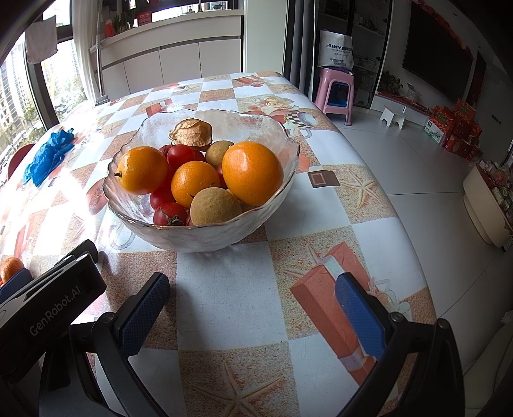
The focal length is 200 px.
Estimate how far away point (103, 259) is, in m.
0.117
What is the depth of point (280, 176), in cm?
10.0
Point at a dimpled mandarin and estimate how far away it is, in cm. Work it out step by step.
Pixel: (252, 170)
Edge pixels: (231, 192), (270, 150)
Apparent span = sqrt((270 - 231)^2 + (192 - 150)^2) = 57 px
Physical span ≈ 3.0 cm
Depth = focal length * physical span / apparent span = 200 * 3.0 / 57 = 10.5 cm
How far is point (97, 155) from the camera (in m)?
0.199
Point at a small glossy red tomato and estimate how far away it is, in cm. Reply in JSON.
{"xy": [170, 213], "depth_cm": 11.3}
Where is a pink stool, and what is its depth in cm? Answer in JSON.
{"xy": [328, 75], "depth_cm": 106.6}
